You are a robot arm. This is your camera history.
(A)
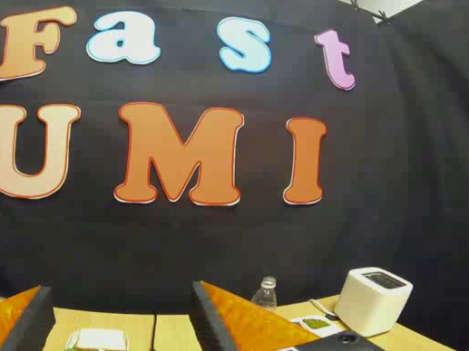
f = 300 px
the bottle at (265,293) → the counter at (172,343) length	26.8 cm.
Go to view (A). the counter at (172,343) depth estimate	60.0 cm.
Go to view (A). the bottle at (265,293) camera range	59.0 cm.
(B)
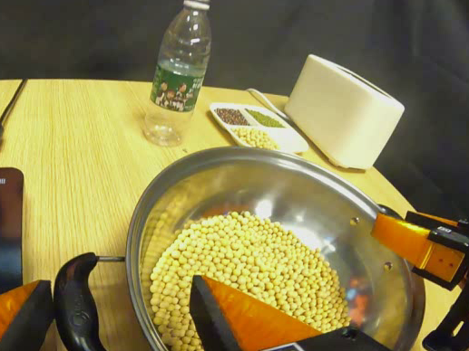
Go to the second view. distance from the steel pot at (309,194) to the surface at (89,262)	24.3 cm.
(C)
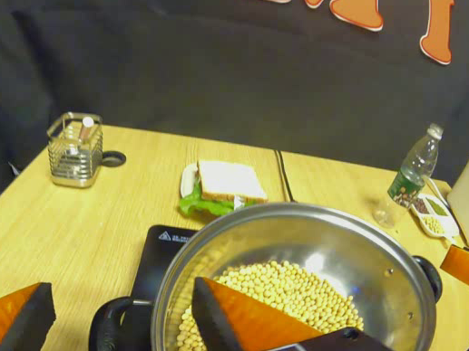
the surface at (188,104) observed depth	67.2 cm.
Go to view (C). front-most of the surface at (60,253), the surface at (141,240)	The surface at (60,253).
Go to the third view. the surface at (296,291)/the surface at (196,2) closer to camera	The surface at (296,291).
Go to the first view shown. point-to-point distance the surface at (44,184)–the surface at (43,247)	22.0 cm.
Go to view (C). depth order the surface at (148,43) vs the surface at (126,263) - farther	The surface at (148,43).
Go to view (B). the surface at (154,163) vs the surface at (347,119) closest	The surface at (154,163).
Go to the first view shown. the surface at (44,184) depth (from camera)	68.5 cm.
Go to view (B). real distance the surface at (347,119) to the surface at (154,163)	36.0 cm.
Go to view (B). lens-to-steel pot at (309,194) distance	31.7 cm.
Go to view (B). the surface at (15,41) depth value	37.5 cm.
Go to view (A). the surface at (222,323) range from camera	11.2 cm.
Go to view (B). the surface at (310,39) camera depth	76.6 cm.
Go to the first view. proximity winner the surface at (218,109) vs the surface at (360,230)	The surface at (218,109).
